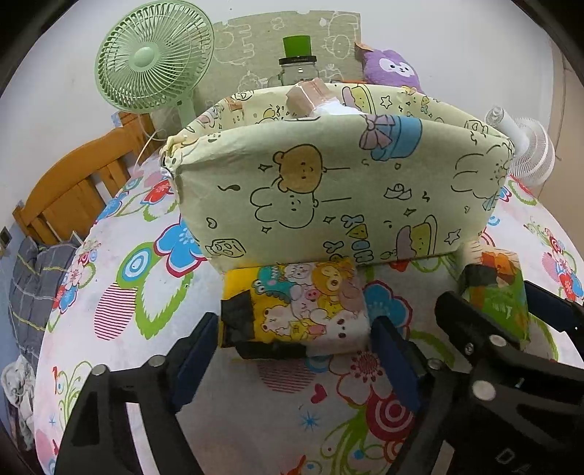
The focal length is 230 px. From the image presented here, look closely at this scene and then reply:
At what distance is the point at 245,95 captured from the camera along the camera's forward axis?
17.3 centimetres

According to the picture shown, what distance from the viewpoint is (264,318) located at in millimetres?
108

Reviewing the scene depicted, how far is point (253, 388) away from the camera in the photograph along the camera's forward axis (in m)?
0.103

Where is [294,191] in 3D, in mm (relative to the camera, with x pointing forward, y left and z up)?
(95, 0, 28)

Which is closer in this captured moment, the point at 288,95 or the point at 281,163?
the point at 281,163

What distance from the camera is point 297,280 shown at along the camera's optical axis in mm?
121

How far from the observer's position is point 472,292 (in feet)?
0.316

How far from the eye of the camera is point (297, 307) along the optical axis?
0.361 feet

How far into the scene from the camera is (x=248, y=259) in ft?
0.408

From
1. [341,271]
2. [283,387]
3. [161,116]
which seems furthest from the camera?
[161,116]

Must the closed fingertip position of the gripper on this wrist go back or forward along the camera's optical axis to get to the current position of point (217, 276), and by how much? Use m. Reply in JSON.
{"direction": "forward", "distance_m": 0.027}

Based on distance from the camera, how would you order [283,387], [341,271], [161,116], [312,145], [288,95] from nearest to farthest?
[312,145], [283,387], [341,271], [288,95], [161,116]

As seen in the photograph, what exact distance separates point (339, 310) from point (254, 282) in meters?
0.049

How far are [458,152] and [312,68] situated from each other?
0.382 meters

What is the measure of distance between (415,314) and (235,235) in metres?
0.113

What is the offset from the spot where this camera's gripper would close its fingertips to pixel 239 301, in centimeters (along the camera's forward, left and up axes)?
(-1.7, 2.8, 1.0)

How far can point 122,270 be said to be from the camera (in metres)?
0.173

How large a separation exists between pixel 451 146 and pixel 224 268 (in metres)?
0.141

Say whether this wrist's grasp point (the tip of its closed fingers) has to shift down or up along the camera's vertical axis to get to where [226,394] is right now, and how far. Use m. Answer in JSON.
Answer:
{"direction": "down", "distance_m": 0.041}

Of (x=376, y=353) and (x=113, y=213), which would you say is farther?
(x=113, y=213)

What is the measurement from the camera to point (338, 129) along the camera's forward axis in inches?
2.87

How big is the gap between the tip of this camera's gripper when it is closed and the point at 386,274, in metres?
0.067

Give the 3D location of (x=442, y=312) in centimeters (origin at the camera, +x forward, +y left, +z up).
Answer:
(9.1, -7.3, -2.8)

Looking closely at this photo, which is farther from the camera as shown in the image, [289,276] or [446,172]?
[289,276]

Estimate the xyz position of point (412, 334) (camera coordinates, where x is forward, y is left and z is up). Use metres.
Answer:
(0.112, -0.068, -0.046)

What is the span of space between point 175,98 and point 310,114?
0.904 ft

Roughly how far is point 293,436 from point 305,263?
9.5 cm
